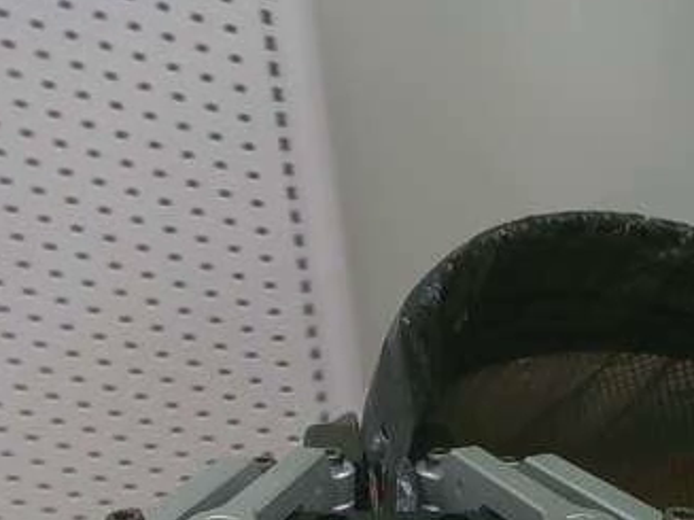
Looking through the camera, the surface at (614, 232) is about 28 cm away.
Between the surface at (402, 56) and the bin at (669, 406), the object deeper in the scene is the surface at (402, 56).
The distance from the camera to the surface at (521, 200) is 103 cm.
